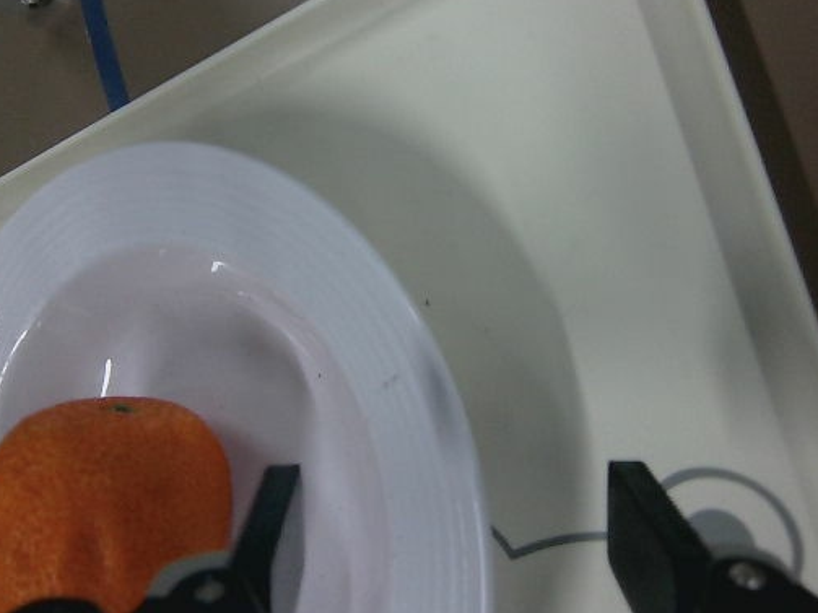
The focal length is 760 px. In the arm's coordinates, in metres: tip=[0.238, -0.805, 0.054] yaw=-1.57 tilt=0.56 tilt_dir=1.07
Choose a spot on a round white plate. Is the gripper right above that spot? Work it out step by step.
Round white plate: pixel (171, 270)
Going straight down, the gripper lands at: (528, 463)
Offset right in the image ≈ -0.107 m
Offset up in the image ≈ 0.056 m
Image right, in the arm's axes = (cos(yaw), sin(yaw)) = (cos(-1.57), sin(-1.57)) = (0.001, -1.000)
Image up, in the arm's axes = (-sin(yaw), cos(yaw)) = (1.000, 0.001)
Move = offset right × image right + offset up × image up = -0.107 × (0.001, -1.000) + 0.056 × (1.000, 0.001) = (0.056, 0.107) m
New position = tip + move = (0.238, -0.805) + (0.056, 0.107) = (0.294, -0.698) m
Distance to move = √(0.056² + 0.107²) = 0.121 m
Lined up (within 0.02 m)? 0.121 ≥ 0.02, so no
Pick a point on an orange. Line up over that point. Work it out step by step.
Orange: pixel (103, 490)
Going straight down, the gripper lands at: (528, 463)
Offset right in the image ≈ -0.096 m
Offset up in the image ≈ -0.004 m
Image right, in the arm's axes = (cos(yaw), sin(yaw)) = (cos(-1.57), sin(-1.57)) = (0.001, -1.000)
Image up, in the arm's axes = (-sin(yaw), cos(yaw)) = (1.000, 0.001)
Move = offset right × image right + offset up × image up = -0.096 × (0.001, -1.000) + (-0.004) × (1.000, 0.001) = (-0.004, 0.096) m
New position = tip + move = (0.238, -0.805) + (-0.004, 0.096) = (0.234, -0.709) m
Distance to move = √((-0.004)² + 0.096²) = 0.096 m
Already lined up (within 0.02 m)? 0.096 ≥ 0.02, so no
